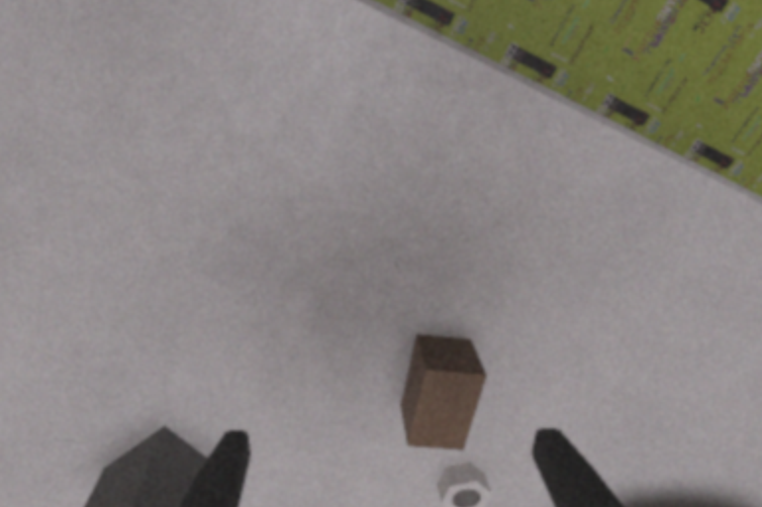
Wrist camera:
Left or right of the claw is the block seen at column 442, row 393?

right

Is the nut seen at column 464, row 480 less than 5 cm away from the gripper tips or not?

no

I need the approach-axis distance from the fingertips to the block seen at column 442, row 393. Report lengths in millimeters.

42 mm

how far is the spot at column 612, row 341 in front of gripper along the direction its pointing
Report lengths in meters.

0.065 m

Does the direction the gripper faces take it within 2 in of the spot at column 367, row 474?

no

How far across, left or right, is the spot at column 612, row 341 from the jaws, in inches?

3.6 in right

